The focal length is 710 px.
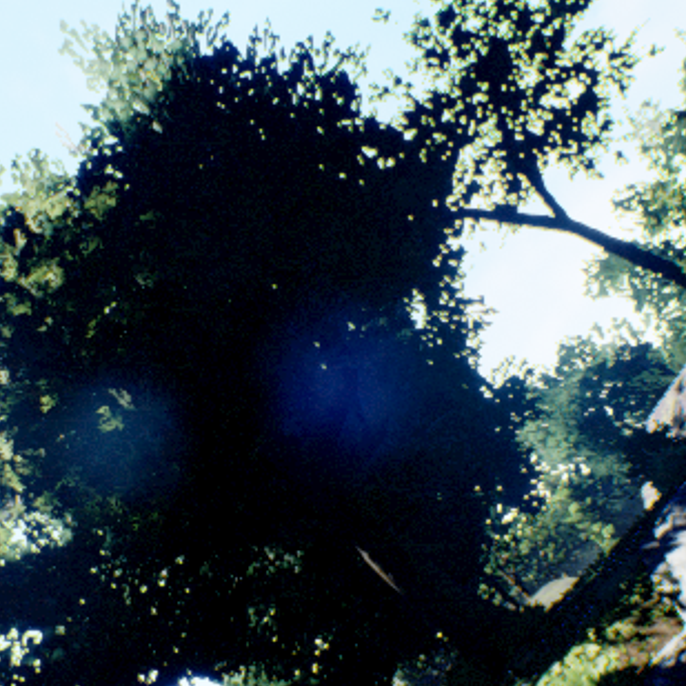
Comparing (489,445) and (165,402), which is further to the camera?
(489,445)

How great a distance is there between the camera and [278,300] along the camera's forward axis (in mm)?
29978

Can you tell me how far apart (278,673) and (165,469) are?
1945 cm

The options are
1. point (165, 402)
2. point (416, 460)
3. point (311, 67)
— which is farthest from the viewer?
point (416, 460)

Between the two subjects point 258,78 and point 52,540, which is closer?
point 52,540

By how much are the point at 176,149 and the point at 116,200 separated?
2.91 m

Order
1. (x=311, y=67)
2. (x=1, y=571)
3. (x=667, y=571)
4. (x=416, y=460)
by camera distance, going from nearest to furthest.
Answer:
(x=667, y=571), (x=311, y=67), (x=1, y=571), (x=416, y=460)

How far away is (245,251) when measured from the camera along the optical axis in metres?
28.1

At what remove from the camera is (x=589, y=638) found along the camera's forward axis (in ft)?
49.2

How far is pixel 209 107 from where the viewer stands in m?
25.7

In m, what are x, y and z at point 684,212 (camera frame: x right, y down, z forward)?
(23.45, -9.02, 57.01)

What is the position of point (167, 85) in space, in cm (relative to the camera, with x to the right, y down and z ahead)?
(-623, -880, 2459)

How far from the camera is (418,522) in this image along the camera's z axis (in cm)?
4476

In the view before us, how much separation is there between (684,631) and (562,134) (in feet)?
59.2

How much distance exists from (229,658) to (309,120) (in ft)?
71.0

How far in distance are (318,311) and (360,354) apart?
4338mm

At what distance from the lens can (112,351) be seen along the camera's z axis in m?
26.0

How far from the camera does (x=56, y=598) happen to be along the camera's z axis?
2709cm

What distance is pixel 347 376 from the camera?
102 feet

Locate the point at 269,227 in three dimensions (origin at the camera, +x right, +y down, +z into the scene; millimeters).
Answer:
(-2978, -4259, 26884)

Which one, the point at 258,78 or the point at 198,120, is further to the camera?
the point at 258,78

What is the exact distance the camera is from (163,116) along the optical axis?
23960 mm

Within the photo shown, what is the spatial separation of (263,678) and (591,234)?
97.7 feet
